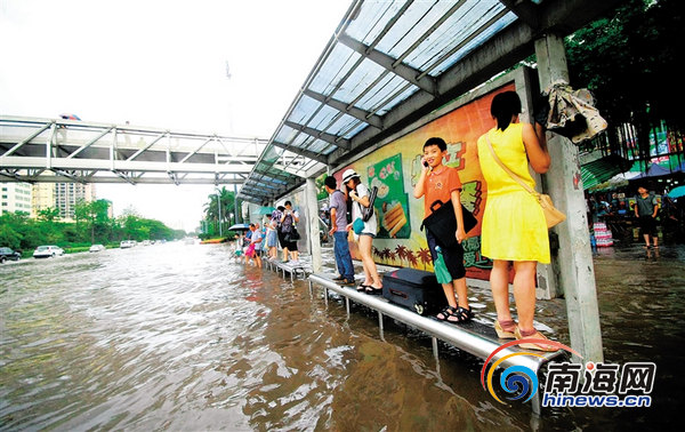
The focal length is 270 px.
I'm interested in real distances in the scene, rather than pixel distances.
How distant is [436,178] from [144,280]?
36.6 ft

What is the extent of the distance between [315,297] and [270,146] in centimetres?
399

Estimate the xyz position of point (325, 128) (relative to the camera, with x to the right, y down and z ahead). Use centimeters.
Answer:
(-35, -187, 574)

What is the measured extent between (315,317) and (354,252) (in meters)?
3.41

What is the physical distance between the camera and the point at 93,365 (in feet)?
10.4

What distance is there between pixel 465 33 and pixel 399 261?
4009mm

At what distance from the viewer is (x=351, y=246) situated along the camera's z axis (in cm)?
765

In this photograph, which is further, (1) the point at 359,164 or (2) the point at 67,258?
(2) the point at 67,258

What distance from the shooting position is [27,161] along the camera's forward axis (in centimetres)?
1241

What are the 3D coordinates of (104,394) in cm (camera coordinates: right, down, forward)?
(-225, 169, 253)

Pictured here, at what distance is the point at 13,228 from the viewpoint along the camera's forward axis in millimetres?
44094

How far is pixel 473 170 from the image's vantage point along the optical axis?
12.6 feet

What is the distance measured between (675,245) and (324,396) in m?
11.5

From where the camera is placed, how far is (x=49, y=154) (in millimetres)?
12562

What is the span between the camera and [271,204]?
16656mm

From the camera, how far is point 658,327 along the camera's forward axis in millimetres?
2885

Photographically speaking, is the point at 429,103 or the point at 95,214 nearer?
the point at 429,103

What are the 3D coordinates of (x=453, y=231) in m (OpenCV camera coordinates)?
(1.12, 0.15, 2.69)

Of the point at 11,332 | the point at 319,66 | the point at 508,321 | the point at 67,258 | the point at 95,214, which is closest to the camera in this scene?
the point at 508,321

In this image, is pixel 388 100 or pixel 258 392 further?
pixel 388 100

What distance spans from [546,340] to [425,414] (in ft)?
3.42

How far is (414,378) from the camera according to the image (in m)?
2.34

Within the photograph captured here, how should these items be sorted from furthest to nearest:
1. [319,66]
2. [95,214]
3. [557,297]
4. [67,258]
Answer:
[95,214] → [67,258] → [319,66] → [557,297]
